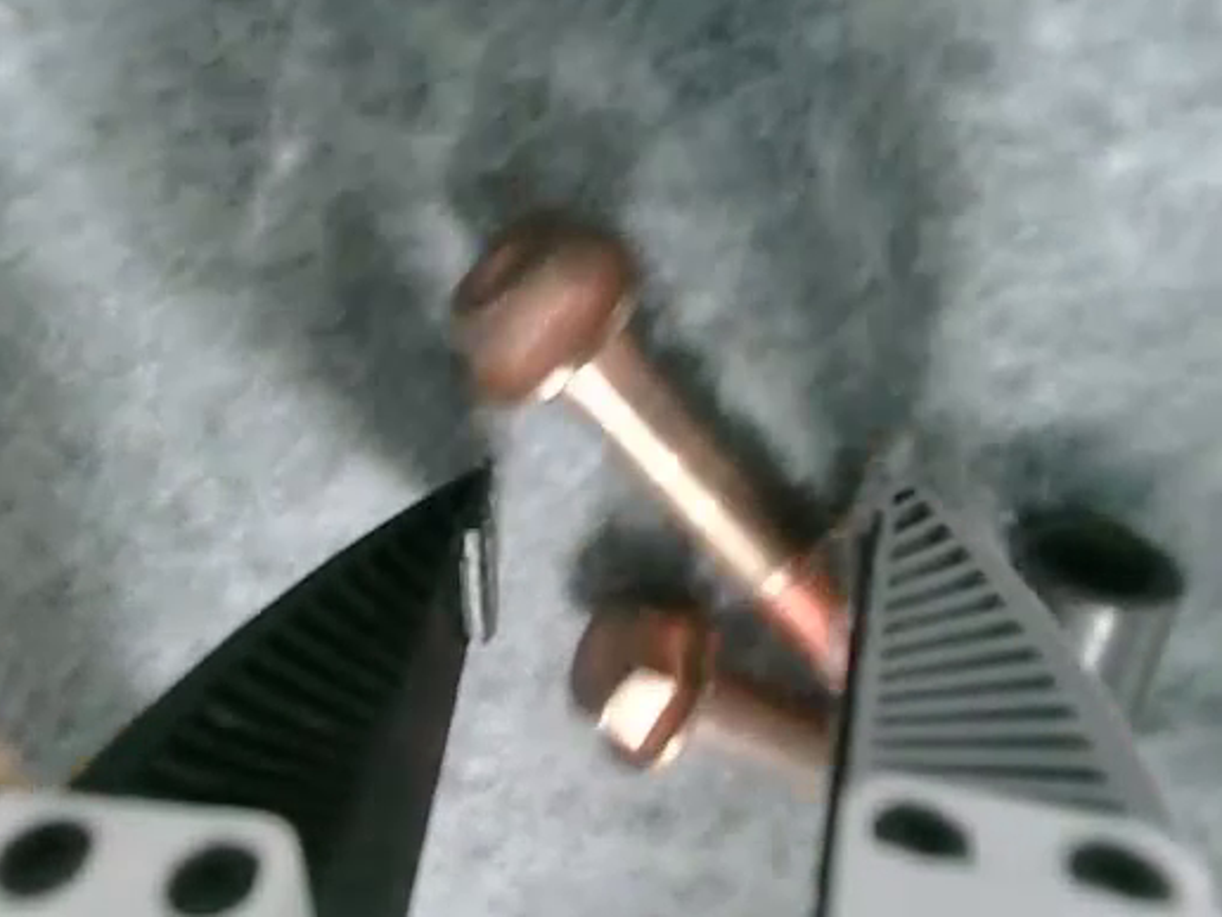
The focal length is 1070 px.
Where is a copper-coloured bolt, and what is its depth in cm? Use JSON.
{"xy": [650, 681], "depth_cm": 11.9}
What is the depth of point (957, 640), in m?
0.09
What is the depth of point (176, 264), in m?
0.11
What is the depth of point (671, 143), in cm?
10.6
